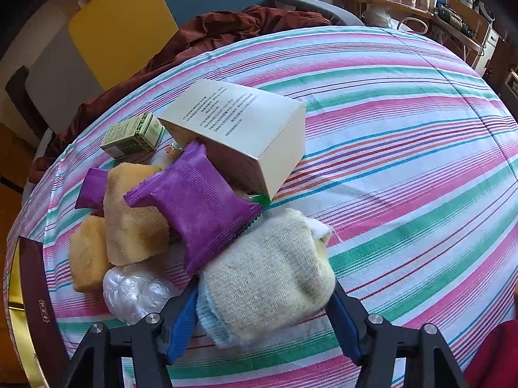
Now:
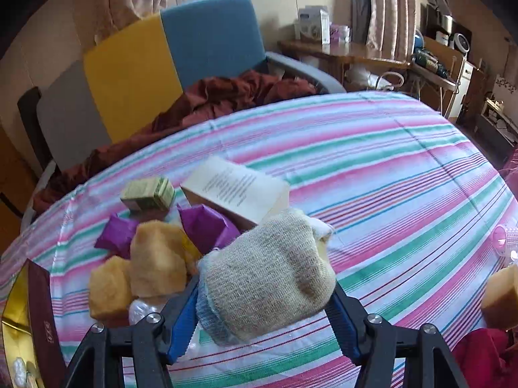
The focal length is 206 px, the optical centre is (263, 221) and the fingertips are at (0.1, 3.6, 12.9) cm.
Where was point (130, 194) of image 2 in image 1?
[110, 139]
